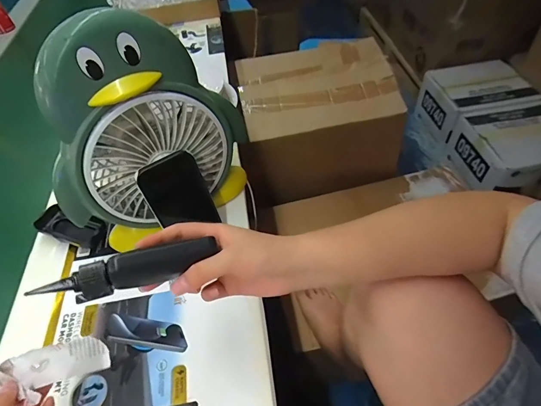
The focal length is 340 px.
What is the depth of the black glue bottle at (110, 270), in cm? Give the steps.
Edges: (25, 294), (218, 247)
Actual span: about 16.4 cm
Span in pixels = sqrt((218 - 25)^2 + (294 - 247)^2) = 199 px
Depth = focal length * actual span / span in pixels = 340 * 16.4 / 199 = 28.0 cm
